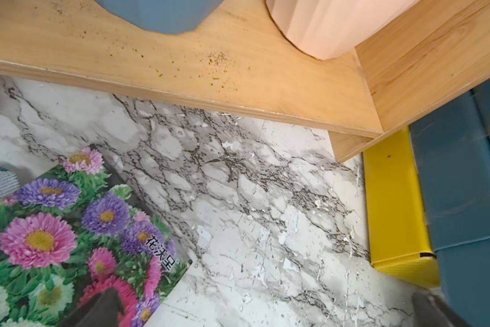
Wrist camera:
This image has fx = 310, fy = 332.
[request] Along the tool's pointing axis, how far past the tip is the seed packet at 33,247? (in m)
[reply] around 0.069 meters
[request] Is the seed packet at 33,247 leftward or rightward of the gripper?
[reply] left
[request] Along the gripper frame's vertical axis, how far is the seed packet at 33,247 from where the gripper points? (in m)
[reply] down 0.048 meters
